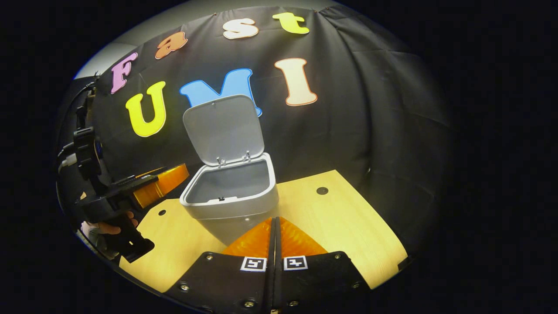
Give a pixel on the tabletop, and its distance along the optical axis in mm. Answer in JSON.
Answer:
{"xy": [340, 217], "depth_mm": 426}

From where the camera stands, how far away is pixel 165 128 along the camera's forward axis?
0.509 metres

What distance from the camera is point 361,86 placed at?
560 millimetres

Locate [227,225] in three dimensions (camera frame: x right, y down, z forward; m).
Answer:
(-0.099, 0.147, 0.237)

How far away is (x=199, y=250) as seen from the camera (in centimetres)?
33.5

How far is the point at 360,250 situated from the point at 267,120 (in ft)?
2.237

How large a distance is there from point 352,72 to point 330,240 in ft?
2.920

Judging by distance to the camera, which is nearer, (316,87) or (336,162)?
(316,87)

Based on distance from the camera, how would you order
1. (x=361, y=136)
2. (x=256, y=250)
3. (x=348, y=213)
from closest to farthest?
(x=256, y=250) → (x=348, y=213) → (x=361, y=136)

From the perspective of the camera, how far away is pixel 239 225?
9.48 inches

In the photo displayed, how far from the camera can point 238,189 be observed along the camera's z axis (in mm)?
417

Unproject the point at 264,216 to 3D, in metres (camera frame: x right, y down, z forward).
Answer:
(-0.023, 0.117, 0.237)

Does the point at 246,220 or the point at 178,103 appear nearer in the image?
the point at 246,220

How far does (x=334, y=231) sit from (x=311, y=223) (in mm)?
92

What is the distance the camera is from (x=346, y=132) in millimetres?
696

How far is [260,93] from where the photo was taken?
0.555m

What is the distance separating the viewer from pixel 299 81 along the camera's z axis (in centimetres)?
55.6

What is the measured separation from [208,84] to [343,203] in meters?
0.818
